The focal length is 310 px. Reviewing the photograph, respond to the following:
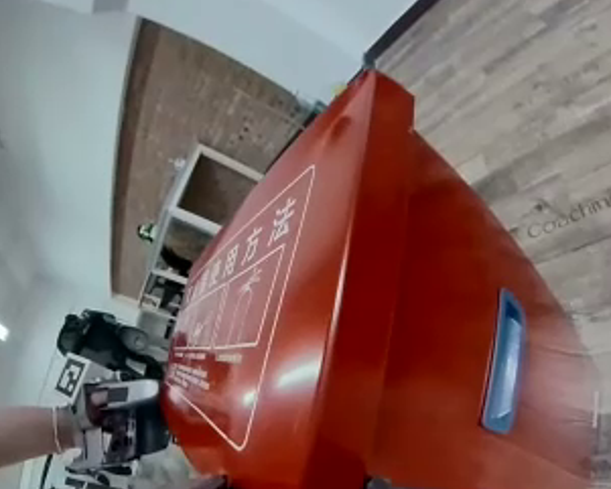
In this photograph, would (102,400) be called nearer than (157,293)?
Yes

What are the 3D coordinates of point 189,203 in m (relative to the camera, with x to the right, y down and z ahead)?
(-1.244, -0.474, 3.287)

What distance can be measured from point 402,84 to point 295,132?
116.9 cm

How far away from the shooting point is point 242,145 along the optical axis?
2637mm

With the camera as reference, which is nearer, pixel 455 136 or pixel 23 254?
pixel 455 136

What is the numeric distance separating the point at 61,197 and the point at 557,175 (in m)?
4.311

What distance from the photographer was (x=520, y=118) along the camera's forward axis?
2.432ft

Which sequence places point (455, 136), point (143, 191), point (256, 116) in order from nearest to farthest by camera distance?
1. point (455, 136)
2. point (256, 116)
3. point (143, 191)

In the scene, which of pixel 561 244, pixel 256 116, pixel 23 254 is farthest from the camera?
pixel 23 254

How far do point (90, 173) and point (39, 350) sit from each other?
3902mm

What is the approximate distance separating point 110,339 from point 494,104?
2.356 metres

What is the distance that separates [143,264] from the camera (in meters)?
4.436

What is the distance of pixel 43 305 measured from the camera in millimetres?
4626

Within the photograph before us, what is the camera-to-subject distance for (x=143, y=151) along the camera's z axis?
274.0 centimetres

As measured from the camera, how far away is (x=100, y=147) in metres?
2.602

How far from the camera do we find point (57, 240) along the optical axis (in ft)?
12.818

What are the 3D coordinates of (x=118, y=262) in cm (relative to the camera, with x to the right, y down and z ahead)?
(-297.1, 16.9, 447.9)

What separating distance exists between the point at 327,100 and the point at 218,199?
1.648 meters

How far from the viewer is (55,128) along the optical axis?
7.871 ft

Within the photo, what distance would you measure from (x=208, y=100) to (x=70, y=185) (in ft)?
6.585

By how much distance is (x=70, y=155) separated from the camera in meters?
2.665

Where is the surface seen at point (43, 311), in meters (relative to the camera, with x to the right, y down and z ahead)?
(-4.909, 0.961, 4.586)

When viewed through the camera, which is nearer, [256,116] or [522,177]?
[522,177]
